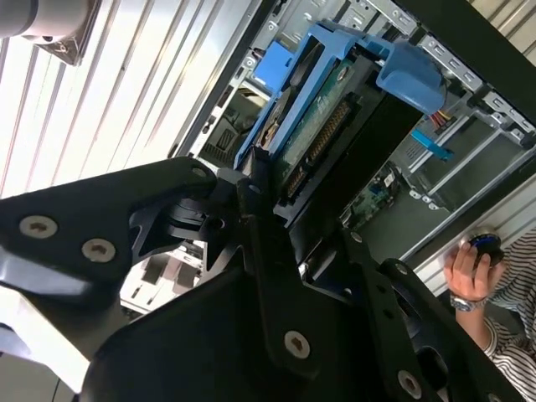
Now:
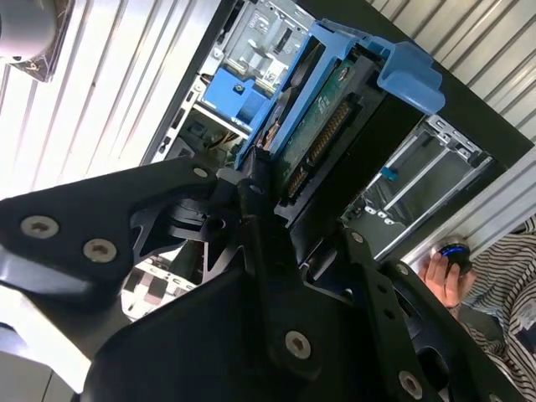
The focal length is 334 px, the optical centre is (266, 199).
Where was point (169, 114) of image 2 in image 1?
[214, 93]
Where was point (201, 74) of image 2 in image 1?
[253, 49]
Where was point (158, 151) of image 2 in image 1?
[202, 131]
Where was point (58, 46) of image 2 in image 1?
[88, 29]
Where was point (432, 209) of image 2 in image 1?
[480, 193]
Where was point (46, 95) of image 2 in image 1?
[74, 79]
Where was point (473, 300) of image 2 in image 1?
[493, 294]
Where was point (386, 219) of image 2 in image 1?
[430, 203]
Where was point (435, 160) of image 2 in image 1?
[484, 143]
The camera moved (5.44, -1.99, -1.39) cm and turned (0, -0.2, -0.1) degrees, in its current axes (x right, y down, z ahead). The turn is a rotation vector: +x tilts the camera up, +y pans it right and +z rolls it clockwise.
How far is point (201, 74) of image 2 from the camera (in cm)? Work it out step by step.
In image 1: (253, 49)
Lens distortion: small
Without the rotation = (253, 49) rotated by (0, 0.2, 0.1) degrees = (254, 49)
Parallax in x = 254 − 201 = 53 px
Pixels from centre = 254 − 266 = -12 px
Depth = (focal length × move right − pixels from centre × move ahead) ÷ parallax = (334 × 5.44 − (-12) × (-1.39)) ÷ 53 = (1816.96 − 16.68) ÷ 53 = 1800.28 ÷ 53 = 34.0 cm
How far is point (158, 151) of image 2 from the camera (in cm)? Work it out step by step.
In image 1: (202, 131)
Lens distortion: small
Without the rotation = (202, 131) rotated by (0, 0.2, 0.1) degrees = (203, 131)
Parallax in x = 203 − 158 = 45 px
Pixels from centre = 203 − 266 = -63 px
Depth = (focal length × move right − pixels from centre × move ahead) ÷ parallax = (334 × 5.44 − (-63) × (-1.39)) ÷ 45 = (1816.96 − 87.57) ÷ 45 = 1729.39 ÷ 45 = 38.4 cm
